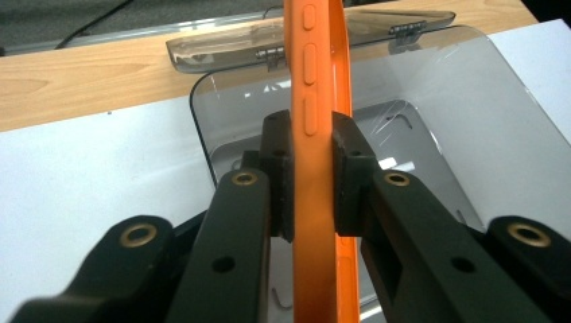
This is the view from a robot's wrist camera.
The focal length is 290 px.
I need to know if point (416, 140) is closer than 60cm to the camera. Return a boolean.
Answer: true
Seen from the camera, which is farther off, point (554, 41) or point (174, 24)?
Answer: point (174, 24)
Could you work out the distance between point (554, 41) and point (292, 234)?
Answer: 50.6cm
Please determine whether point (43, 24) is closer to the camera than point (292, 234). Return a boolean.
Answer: false
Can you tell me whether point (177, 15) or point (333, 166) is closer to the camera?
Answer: point (333, 166)
